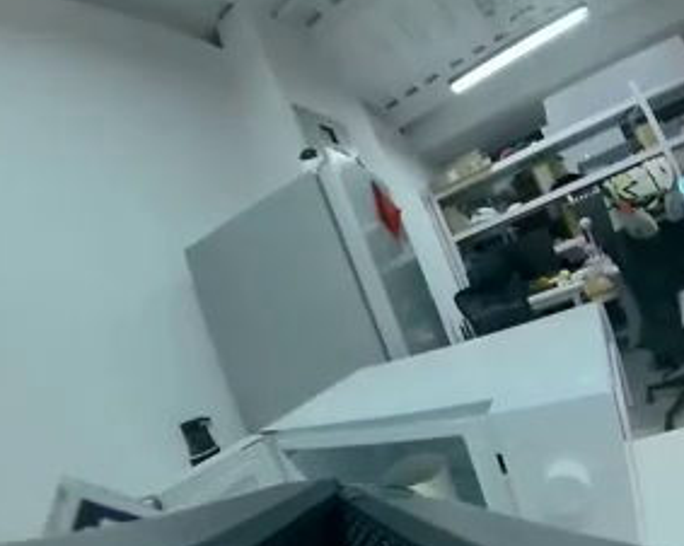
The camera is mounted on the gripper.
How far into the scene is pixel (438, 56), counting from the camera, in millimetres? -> 2968 millimetres
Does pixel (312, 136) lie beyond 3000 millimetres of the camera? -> no
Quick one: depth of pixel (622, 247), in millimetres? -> 1429 millimetres
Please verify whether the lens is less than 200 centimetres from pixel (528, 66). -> no
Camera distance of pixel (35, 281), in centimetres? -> 78.9 centimetres
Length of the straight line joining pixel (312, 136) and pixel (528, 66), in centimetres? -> 281.9 centimetres
